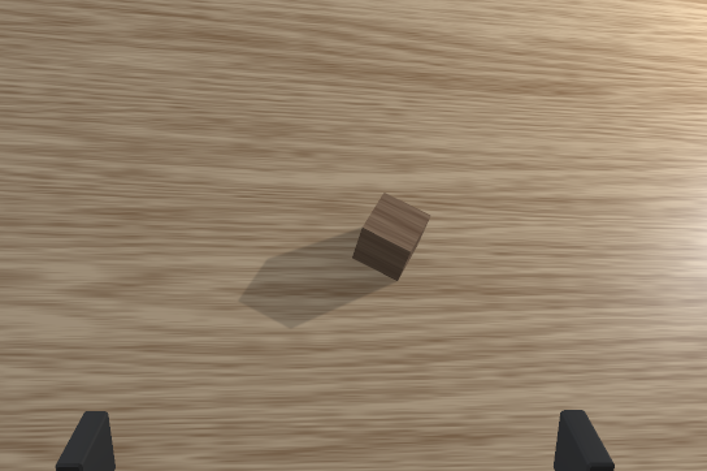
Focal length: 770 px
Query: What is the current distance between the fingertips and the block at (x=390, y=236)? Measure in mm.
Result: 251 mm
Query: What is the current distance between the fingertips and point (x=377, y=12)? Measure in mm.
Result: 443 mm
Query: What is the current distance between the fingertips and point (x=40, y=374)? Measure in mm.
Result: 242 mm
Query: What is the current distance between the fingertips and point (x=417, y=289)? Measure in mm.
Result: 267 mm
